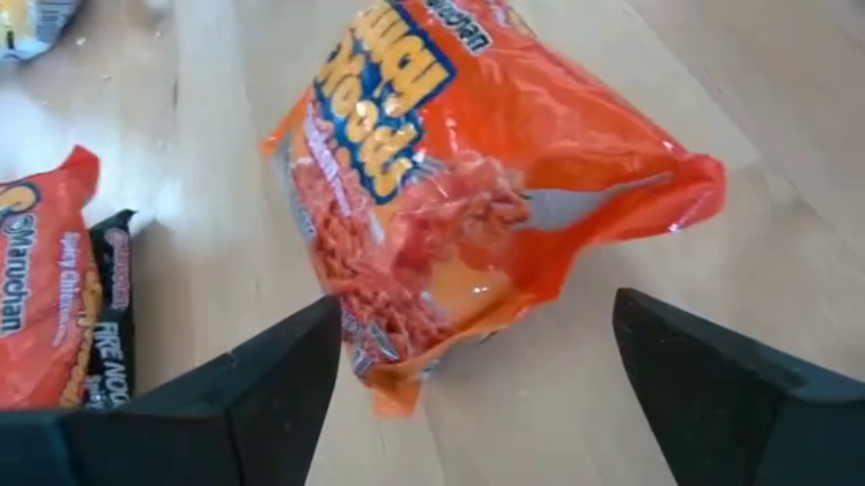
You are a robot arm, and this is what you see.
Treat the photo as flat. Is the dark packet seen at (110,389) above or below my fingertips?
below
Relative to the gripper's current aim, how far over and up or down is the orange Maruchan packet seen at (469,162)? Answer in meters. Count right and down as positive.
(-0.001, -0.036)
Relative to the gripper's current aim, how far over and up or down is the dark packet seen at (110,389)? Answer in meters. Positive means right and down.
(-0.140, 0.062)
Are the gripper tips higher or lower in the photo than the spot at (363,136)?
lower
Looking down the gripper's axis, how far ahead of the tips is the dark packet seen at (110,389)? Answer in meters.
0.046
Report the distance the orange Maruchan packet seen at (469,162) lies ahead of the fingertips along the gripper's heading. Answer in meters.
0.009
